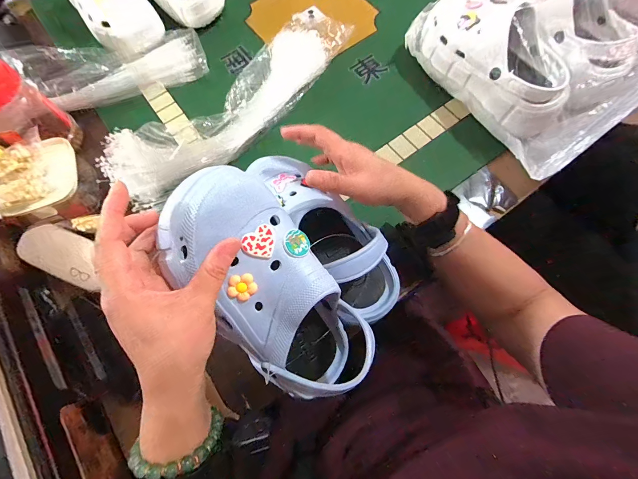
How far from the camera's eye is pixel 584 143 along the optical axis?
1.428 ft

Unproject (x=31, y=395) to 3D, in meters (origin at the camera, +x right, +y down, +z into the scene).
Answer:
(-0.305, 0.166, 0.321)

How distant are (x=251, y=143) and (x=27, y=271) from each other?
14.21 inches

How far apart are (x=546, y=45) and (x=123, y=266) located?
57.7 cm

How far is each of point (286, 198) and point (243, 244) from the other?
0.426 feet

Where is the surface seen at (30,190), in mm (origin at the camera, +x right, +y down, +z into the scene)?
(-385, -65, 404)

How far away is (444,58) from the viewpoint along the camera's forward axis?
18.96 inches

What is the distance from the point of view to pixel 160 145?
0.47 meters

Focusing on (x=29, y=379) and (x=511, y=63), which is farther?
(x=511, y=63)

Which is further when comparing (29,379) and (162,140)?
(162,140)

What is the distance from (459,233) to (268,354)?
24.5 cm

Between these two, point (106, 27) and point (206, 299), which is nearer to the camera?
point (206, 299)

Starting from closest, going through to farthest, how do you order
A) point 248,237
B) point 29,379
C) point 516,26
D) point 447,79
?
point 248,237, point 29,379, point 516,26, point 447,79

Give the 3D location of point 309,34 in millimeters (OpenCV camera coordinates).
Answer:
(-17, -366, 539)

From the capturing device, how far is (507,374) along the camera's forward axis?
1.219ft

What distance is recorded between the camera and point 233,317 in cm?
25.6

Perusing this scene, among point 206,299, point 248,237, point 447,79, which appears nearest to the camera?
point 206,299

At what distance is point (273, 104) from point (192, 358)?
0.43 m

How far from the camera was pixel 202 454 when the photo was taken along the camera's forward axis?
23.0 cm

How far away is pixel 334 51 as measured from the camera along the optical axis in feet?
1.76

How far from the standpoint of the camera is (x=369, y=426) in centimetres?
42.1

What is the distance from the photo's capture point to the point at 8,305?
1.195 feet

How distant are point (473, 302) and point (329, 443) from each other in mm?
268
